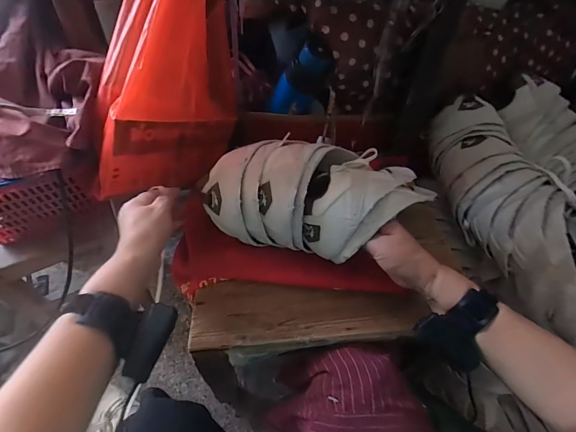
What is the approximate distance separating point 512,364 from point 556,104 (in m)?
0.465

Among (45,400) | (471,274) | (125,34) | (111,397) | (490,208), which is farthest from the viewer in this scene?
(111,397)

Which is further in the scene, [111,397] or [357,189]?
[111,397]

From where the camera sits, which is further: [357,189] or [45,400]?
[357,189]

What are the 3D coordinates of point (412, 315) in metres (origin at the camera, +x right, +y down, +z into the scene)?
(0.159, 0.127, 0.424)

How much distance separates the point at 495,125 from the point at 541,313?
32.7 cm

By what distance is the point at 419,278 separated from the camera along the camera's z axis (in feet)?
1.319

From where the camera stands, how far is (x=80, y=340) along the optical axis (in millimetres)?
280

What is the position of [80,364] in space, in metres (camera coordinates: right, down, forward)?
(-0.170, 0.121, 0.271)

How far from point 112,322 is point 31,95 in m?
0.393

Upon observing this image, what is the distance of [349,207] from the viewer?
412mm

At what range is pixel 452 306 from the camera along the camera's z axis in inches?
15.17

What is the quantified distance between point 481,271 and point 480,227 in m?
0.099

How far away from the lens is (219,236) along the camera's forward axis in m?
0.535

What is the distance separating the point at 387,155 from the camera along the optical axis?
25.65 inches

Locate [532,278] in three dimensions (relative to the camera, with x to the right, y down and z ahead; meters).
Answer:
(0.364, 0.094, 0.493)

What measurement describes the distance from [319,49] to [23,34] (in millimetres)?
447

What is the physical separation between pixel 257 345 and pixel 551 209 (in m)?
0.470

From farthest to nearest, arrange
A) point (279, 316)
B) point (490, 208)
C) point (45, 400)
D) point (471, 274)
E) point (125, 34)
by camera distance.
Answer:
point (471, 274)
point (490, 208)
point (279, 316)
point (125, 34)
point (45, 400)

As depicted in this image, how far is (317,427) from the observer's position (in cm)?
41.3

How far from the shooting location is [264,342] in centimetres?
45.2

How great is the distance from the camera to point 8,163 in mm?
419

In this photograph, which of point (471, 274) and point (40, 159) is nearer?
point (40, 159)
